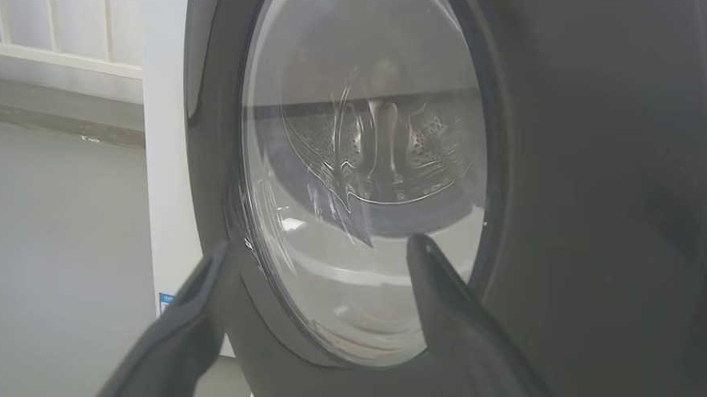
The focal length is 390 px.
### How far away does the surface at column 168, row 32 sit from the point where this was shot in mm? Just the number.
418

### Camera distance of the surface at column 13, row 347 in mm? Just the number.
596

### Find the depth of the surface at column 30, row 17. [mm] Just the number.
1254

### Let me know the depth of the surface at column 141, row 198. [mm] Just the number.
1072

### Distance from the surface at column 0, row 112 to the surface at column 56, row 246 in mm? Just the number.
852

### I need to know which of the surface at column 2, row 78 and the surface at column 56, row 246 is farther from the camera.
surface at column 2, row 78

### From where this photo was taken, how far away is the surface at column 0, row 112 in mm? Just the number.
1293

